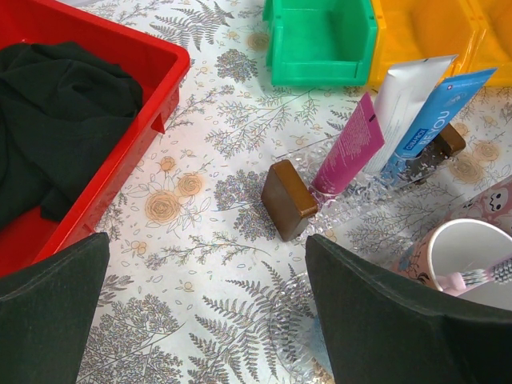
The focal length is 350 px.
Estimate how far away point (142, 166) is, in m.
0.409
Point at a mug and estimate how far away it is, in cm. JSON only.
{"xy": [466, 244], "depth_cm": 28.7}
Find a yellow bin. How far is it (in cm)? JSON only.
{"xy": [429, 28], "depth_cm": 46.8}
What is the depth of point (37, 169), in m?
0.346
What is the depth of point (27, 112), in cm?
36.4
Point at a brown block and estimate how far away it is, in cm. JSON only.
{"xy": [290, 203], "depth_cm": 31.5}
